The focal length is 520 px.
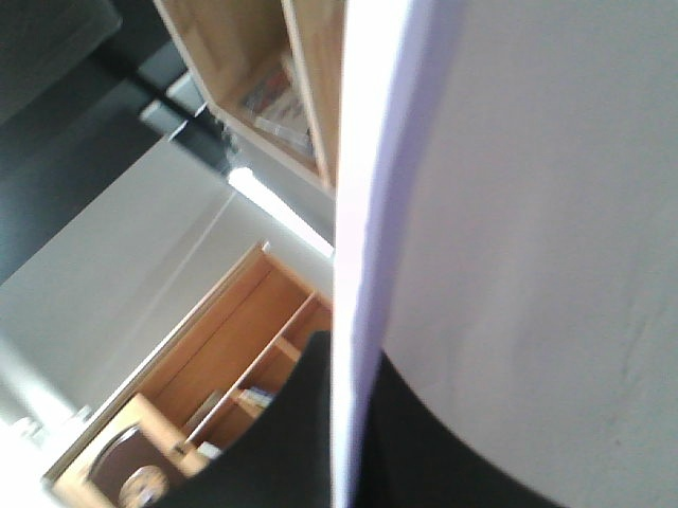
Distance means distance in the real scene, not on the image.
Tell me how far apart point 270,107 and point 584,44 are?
836 millimetres

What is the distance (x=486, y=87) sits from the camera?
1.246ft

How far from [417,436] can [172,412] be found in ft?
5.63

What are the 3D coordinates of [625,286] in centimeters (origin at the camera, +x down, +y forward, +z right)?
(3.0, 32.0, 17.2)

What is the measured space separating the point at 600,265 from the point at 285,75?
0.91 metres

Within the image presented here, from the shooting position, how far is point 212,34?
0.99 meters

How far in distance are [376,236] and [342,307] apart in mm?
14

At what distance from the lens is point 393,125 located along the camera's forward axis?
123mm

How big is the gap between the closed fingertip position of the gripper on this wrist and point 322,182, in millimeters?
910

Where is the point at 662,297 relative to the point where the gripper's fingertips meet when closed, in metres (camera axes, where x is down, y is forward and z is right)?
(0.005, 0.182, 0.184)

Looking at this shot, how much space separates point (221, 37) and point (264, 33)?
0.12 meters

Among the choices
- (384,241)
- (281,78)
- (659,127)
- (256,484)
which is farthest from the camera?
(281,78)

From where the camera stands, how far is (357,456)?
8.9 cm

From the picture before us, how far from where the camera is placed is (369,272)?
8.6 centimetres

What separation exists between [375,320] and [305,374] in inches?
0.65

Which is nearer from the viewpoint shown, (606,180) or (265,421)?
(265,421)

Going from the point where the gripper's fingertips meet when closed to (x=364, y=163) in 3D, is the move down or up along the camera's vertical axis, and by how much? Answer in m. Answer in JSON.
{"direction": "up", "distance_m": 0.043}

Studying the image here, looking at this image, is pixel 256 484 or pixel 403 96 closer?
pixel 256 484

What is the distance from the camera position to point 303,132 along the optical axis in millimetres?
1006

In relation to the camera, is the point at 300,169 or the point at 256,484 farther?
the point at 300,169

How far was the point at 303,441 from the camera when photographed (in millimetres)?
73

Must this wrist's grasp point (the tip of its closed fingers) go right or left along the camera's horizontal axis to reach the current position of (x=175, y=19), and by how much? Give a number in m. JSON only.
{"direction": "left", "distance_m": 0.281}

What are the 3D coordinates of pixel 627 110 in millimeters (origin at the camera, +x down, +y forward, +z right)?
(-71, 297, 161)

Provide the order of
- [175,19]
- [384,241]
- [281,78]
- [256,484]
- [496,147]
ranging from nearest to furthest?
[256,484], [384,241], [496,147], [175,19], [281,78]

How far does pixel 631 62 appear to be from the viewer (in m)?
0.29

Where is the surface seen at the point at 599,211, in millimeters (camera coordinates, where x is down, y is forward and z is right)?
(-16, 326, 159)

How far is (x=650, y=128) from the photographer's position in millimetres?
288
